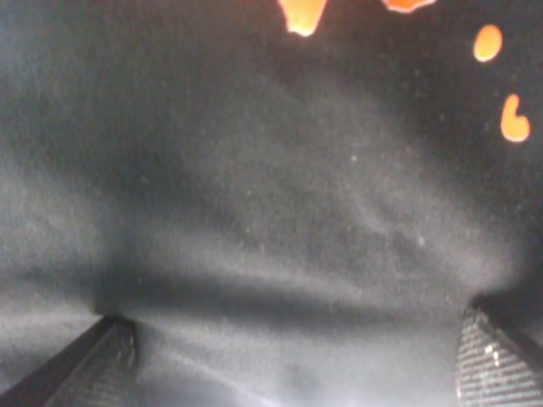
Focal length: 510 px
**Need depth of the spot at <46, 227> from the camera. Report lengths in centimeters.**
12.2 centimeters.

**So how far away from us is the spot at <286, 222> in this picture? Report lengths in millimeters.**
120 millimeters.

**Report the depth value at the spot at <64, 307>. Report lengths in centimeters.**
13.5 centimeters.

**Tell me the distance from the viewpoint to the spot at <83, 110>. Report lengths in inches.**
4.2 inches.

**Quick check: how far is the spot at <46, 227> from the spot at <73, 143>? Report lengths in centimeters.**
2.4 centimeters.

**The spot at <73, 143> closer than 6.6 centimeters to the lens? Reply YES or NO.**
NO.

